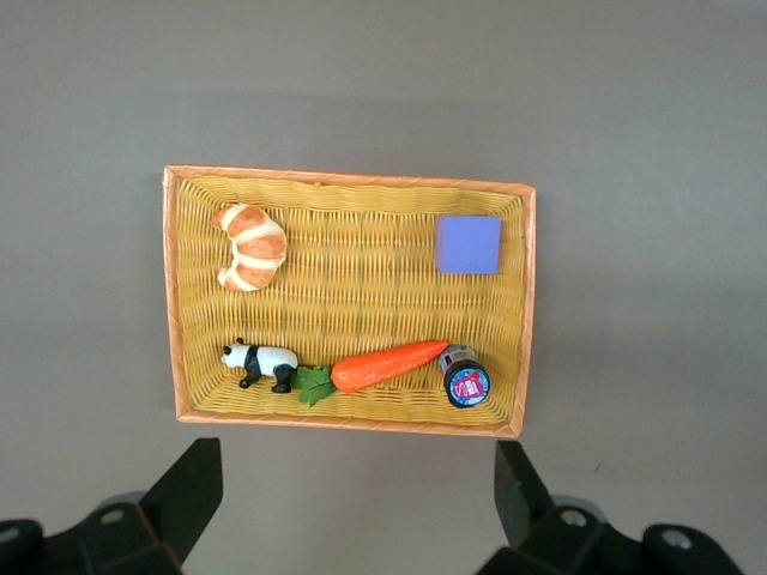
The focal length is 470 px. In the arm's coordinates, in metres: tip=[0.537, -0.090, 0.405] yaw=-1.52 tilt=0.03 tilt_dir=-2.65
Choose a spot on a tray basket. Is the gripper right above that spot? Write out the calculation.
Tray basket: at (357, 288)
Going straight down, the gripper lands at: (375, 305)
Offset right in the image ≈ -0.020 m
Offset up in the image ≈ 0.022 m
Image right, in the arm's axes = (cos(yaw), sin(yaw)) = (cos(-1.52), sin(-1.52)) = (0.051, -0.999)
Image up, in the arm's axes = (-sin(yaw), cos(yaw)) = (0.999, 0.051)
Move = offset right × image right + offset up × image up = -0.020 × (0.051, -0.999) + 0.022 × (0.999, 0.051) = (0.021, 0.021) m
Goal = tip + move = (0.537, -0.090) + (0.021, 0.021) = (0.558, -0.069) m
Distance to move = √(0.021² + 0.021²) = 0.030 m
Lined up (within 0.02 m)? 0.030 ≥ 0.02, so no
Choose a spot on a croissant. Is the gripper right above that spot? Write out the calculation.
Croissant: at (259, 244)
Going straight down, the gripper lands at: (375, 305)
Offset right in the image ≈ -0.123 m
Offset up in the image ≈ 0.076 m
Image right, in the arm's axes = (cos(yaw), sin(yaw)) = (cos(-1.52), sin(-1.52)) = (0.051, -0.999)
Image up, in the arm's axes = (-sin(yaw), cos(yaw)) = (0.999, 0.051)
Move = offset right × image right + offset up × image up = -0.123 × (0.051, -0.999) + 0.076 × (0.999, 0.051) = (0.070, 0.127) m
Goal = tip + move = (0.537, -0.090) + (0.070, 0.127) = (0.607, 0.037) m
Distance to move = √(0.070² + 0.127²) = 0.145 m
Lined up (within 0.02 m)? 0.145 ≥ 0.02, so no
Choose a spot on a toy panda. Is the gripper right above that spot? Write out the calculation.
Toy panda: at (261, 359)
Going straight down, the gripper lands at: (375, 305)
Offset right in the image ≈ -0.134 m
Offset up in the image ≈ -0.058 m
Image right, in the arm's axes = (cos(yaw), sin(yaw)) = (cos(-1.52), sin(-1.52)) = (0.051, -0.999)
Image up, in the arm's axes = (-sin(yaw), cos(yaw)) = (0.999, 0.051)
Move = offset right × image right + offset up × image up = -0.134 × (0.051, -0.999) + (-0.058) × (0.999, 0.051) = (-0.065, 0.131) m
Goal = tip + move = (0.537, -0.090) + (-0.065, 0.131) = (0.472, 0.041) m
Distance to move = √((-0.065)² + 0.131²) = 0.146 m
Lined up (within 0.02 m)? 0.146 ≥ 0.02, so no
